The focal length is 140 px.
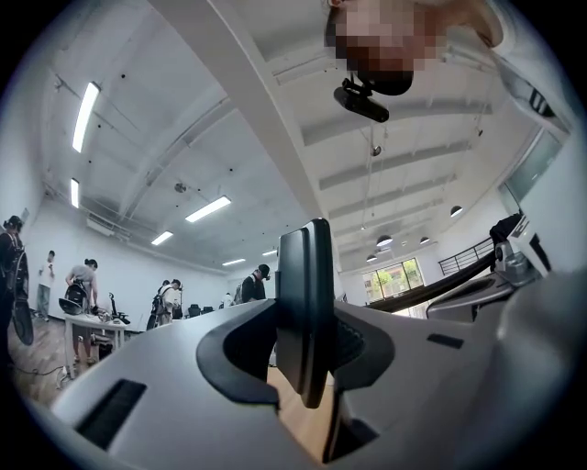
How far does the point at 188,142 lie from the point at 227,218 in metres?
2.63

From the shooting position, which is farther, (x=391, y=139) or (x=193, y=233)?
(x=193, y=233)

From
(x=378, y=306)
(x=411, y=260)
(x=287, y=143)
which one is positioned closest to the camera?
(x=378, y=306)

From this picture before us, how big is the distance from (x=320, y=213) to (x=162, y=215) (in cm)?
451.6

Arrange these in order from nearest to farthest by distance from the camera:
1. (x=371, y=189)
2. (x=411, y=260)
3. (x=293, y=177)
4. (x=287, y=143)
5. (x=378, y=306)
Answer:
1. (x=378, y=306)
2. (x=287, y=143)
3. (x=293, y=177)
4. (x=371, y=189)
5. (x=411, y=260)

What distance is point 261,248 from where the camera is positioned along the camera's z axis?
6.40 m

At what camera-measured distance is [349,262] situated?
682.7 centimetres

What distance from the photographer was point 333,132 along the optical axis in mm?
2084

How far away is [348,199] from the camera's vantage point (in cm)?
419.5

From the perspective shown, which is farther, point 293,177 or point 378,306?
point 293,177

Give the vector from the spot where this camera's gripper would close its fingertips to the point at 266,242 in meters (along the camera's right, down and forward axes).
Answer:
(-1.117, 0.345, 5.953)

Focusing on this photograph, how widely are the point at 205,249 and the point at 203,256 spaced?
0.36m

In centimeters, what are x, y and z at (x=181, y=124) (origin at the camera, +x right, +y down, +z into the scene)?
(-170.1, -169.1, 145.9)

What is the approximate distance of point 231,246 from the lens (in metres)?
5.85

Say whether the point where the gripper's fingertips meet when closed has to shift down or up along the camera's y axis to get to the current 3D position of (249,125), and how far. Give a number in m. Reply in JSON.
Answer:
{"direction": "up", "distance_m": 0.765}

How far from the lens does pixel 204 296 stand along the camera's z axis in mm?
5263

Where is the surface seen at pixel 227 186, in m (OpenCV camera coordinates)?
(-1.501, -1.112, 3.025)

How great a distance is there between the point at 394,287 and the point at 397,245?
7.029 feet

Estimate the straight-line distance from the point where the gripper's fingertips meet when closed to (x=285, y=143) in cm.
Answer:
109.0

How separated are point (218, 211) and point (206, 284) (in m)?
3.88

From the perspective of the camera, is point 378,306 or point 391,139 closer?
point 378,306

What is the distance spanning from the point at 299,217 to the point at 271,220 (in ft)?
3.18

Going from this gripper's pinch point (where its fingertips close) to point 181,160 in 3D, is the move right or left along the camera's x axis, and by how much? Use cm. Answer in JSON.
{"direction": "left", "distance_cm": 214.0}

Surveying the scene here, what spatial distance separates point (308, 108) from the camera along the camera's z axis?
1779 millimetres

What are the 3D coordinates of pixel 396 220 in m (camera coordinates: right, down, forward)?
(4.729, -0.587, 5.371)

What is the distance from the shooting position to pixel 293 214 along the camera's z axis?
4478 mm

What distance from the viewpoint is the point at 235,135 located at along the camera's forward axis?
197.6cm
